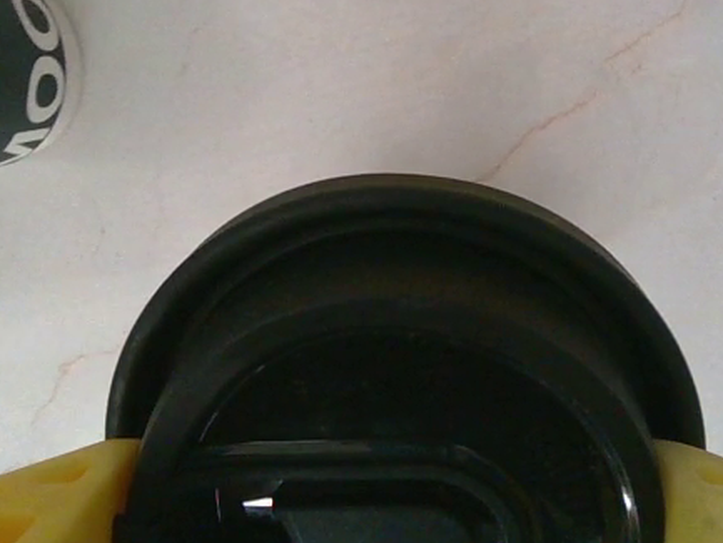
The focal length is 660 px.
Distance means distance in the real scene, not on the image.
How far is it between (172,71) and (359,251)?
14.8cm

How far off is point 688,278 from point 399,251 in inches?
5.67

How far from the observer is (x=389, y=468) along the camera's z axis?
8.0cm

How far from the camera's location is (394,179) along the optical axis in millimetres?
87

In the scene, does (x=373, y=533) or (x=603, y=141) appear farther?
(x=603, y=141)

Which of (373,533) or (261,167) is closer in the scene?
(373,533)

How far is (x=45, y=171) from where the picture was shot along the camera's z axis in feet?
0.733

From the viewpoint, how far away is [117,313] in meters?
0.232

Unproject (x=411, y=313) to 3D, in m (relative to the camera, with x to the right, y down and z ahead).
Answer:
(0.006, 0.005, 0.075)

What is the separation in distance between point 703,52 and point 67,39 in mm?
190

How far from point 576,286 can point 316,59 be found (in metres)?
0.135

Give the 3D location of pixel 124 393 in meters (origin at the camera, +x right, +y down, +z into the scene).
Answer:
(-0.034, 0.017, 0.095)

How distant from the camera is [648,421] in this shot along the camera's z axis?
9.4cm

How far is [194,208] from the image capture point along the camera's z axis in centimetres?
21.7

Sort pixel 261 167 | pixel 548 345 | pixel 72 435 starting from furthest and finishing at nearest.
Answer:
1. pixel 72 435
2. pixel 261 167
3. pixel 548 345

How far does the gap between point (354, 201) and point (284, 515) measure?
0.040 metres

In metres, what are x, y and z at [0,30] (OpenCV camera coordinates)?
(-0.094, -0.063, 0.171)

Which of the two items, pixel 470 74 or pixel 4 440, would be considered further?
pixel 4 440

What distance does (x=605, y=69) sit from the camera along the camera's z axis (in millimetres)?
183

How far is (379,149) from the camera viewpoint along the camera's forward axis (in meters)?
0.201

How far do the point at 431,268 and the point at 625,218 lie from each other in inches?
5.24

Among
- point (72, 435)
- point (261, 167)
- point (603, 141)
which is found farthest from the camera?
point (72, 435)

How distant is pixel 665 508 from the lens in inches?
3.20
